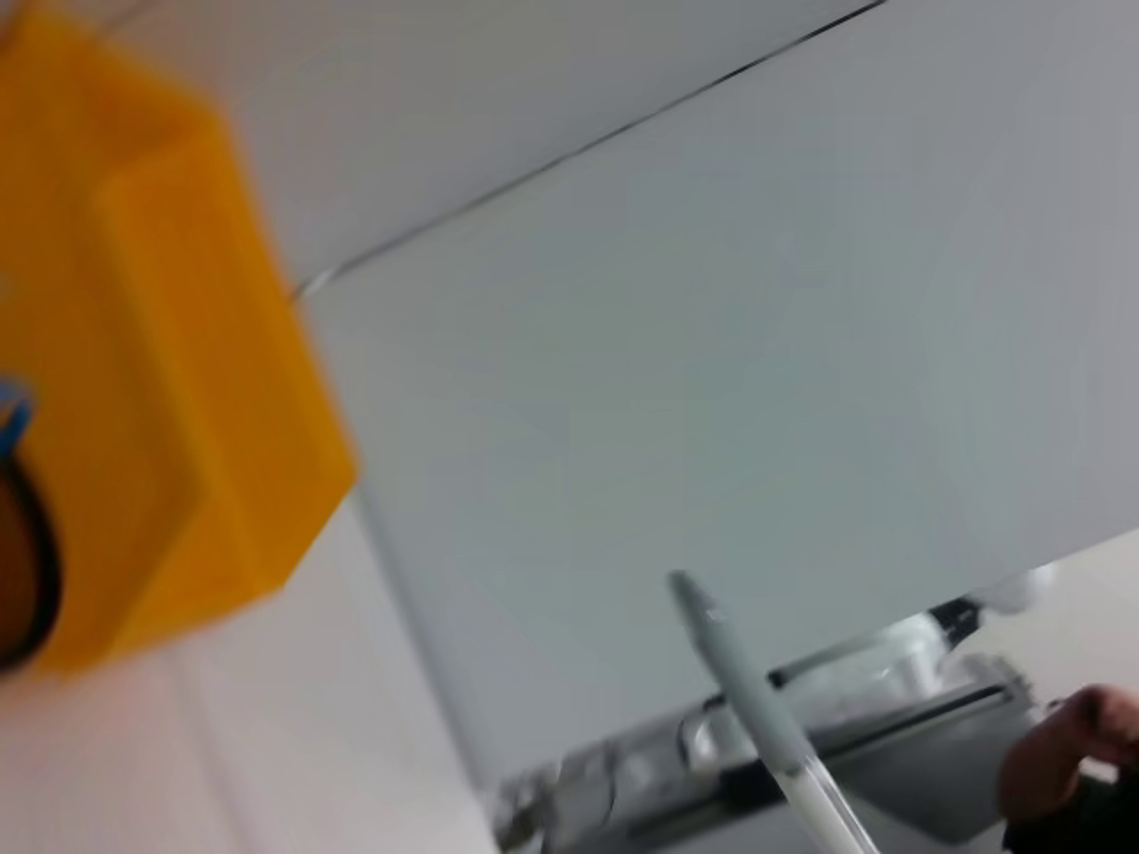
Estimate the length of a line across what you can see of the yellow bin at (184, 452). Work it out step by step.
True size ~ 23.2 cm
Edge pixels: (130, 61), (202, 619)
Size in pixels = sqrt((202 - 130)**2 + (619 - 61)**2) = 563 px
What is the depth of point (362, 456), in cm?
84.3
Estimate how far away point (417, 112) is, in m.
0.614
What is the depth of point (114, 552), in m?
0.386
